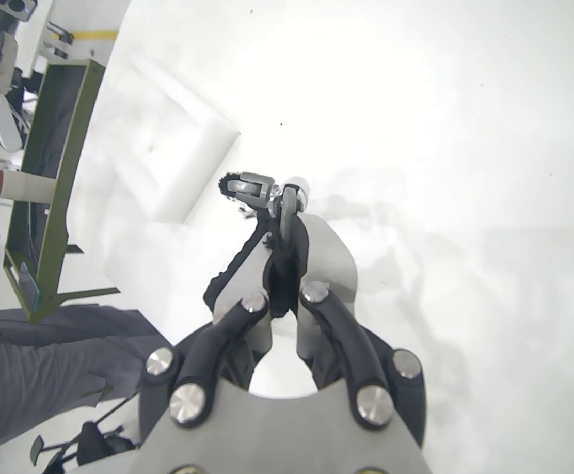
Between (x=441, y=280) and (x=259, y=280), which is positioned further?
(x=441, y=280)

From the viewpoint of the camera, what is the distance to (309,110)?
27.4 centimetres

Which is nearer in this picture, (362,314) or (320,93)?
(362,314)

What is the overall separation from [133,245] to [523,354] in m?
0.512

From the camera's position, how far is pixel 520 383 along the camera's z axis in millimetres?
182

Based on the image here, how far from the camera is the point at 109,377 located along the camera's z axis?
2.509 ft

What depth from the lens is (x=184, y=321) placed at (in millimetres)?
356

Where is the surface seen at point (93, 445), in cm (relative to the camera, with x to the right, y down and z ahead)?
(-96.0, 103.5, 111.4)

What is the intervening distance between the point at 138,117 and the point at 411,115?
413 mm

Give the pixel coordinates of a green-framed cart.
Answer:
[78, 140]

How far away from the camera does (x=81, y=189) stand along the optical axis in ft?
1.651

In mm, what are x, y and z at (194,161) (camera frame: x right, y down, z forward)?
(-113, -93, 300)

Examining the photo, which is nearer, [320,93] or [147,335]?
[320,93]

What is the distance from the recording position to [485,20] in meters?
0.199

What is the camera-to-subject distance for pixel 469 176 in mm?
205

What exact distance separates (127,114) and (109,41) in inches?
101.44

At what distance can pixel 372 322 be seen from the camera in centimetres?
23.7

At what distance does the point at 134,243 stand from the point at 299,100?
35.0 centimetres
